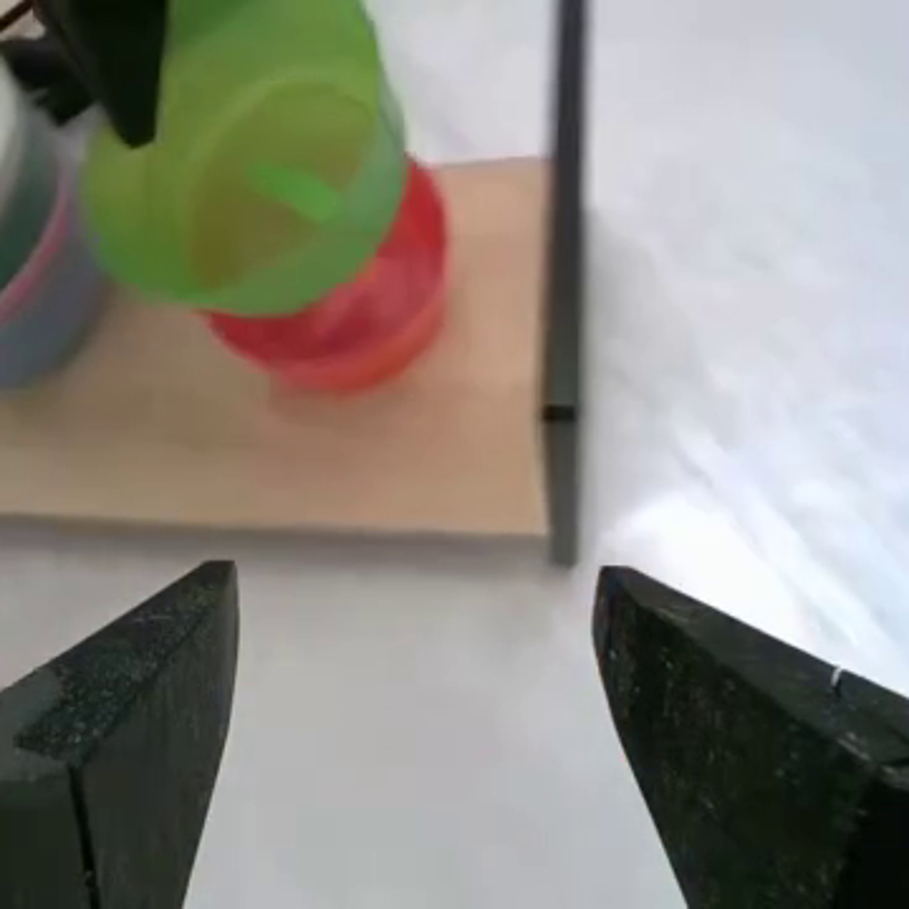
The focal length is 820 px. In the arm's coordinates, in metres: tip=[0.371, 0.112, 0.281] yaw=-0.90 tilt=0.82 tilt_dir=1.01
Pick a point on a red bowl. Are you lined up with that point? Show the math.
Red bowl: pixel (332, 349)
Going straight down, the gripper lands at: (592, 746)
Error right in the image: about -0.081 m
Error up in the image: about 0.154 m
Image right, in the arm's axes = (cos(yaw), sin(yaw)) = (cos(-0.90), sin(-0.90)) = (0.622, -0.783)
Image up, in the arm's axes = (-sin(yaw), cos(yaw)) = (0.783, 0.622)
Move = error right * image right + error up * image up = -0.081 * (0.622, -0.783) + 0.154 * (0.783, 0.622) = (0.070, 0.159) m
New position = tip + move = (0.371, 0.112) + (0.070, 0.159) = (0.441, 0.271) m
Length of the move = sqrt(0.070^2 + 0.159^2) = 0.174 m
Lined up (within 0.02 m)? 0.174 >= 0.02, so no
